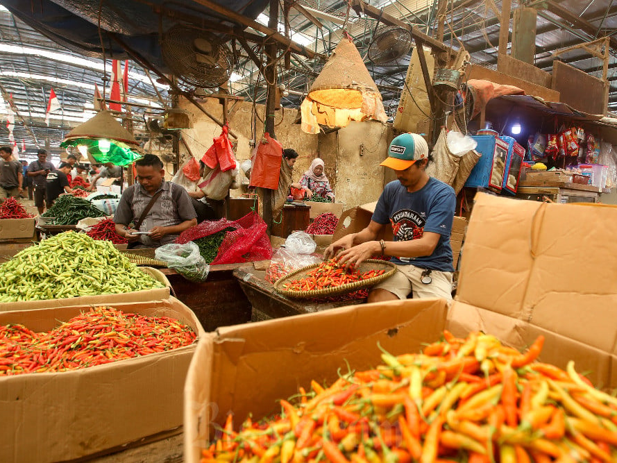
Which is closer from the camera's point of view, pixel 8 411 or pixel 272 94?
pixel 8 411

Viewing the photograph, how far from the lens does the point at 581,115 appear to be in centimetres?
739

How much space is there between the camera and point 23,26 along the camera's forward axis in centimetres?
1150

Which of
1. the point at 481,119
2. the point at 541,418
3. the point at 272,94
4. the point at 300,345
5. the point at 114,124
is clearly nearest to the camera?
the point at 541,418

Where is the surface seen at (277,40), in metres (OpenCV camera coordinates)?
(-0.45, -2.70, 4.86)

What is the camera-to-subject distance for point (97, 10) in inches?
165

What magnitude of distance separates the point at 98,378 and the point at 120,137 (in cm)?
342

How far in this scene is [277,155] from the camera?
531cm

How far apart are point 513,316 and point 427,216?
1.51 metres

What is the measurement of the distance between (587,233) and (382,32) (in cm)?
557

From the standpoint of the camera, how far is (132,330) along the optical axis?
2.31m

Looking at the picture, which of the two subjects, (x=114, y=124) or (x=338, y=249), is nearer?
(x=338, y=249)

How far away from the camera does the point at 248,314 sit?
447cm

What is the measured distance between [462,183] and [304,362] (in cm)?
555

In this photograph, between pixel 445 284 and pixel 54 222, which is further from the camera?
pixel 54 222

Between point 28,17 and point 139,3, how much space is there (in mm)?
1528

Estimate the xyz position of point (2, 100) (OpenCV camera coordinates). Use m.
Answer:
(-22.01, -9.38, 23.86)

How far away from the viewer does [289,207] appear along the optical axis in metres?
6.28

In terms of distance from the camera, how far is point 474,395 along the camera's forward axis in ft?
3.02

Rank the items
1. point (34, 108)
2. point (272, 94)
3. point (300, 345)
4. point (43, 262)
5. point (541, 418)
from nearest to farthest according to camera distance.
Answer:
point (541, 418), point (300, 345), point (43, 262), point (272, 94), point (34, 108)

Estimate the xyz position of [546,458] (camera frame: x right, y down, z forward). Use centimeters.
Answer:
(52, 49, 77)

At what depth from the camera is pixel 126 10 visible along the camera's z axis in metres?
4.26

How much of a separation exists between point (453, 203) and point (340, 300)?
3.90ft
